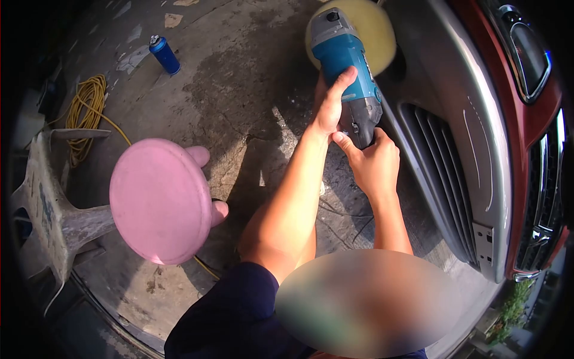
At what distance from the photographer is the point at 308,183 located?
0.325m

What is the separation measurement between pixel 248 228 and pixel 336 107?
35.2 centimetres

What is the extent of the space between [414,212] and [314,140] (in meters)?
0.942

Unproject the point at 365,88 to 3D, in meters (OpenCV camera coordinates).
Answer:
(0.116, -0.153, 0.254)

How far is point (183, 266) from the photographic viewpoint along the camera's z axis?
1.992ft

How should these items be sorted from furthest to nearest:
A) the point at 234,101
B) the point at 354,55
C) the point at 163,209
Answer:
the point at 234,101, the point at 163,209, the point at 354,55

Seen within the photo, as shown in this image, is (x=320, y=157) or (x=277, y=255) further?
(x=320, y=157)

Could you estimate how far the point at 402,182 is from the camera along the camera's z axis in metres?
0.871

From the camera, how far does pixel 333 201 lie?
0.717 m

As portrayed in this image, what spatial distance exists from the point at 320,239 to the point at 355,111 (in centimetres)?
61.0

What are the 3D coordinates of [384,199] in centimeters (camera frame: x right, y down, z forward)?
(14.4, 2.6, 26.4)

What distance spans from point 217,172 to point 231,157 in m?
0.072

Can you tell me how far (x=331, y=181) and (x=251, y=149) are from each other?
32.2 centimetres

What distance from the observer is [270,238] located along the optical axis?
0.311 m

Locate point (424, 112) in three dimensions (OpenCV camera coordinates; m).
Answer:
(0.318, -0.170, 0.342)

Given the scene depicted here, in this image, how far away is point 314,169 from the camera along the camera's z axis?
0.325 m

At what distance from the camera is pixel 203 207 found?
33.7 cm

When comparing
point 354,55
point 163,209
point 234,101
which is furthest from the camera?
point 234,101

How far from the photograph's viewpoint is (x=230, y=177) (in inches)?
24.21

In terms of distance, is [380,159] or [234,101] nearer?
[380,159]

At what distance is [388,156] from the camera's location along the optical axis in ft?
0.863

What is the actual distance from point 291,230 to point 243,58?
65.5cm

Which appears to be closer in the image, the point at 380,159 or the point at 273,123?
the point at 380,159
